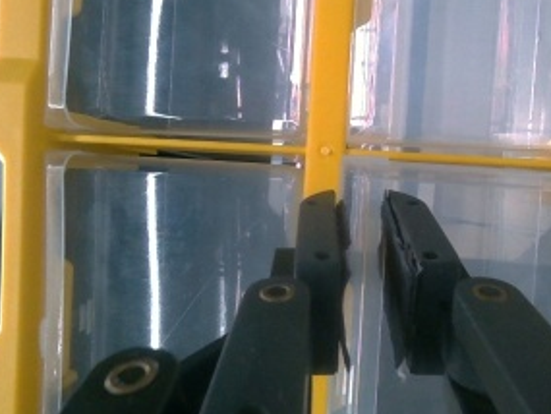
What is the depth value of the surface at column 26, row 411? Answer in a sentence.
I'd estimate 138 mm.
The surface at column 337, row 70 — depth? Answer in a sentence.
The depth is 104 mm.
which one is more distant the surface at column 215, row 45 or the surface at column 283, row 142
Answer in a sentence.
The surface at column 215, row 45 is the more distant one.
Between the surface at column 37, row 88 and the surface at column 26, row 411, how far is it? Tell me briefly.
roughly 99 mm
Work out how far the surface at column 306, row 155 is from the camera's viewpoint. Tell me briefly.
109 mm or so.
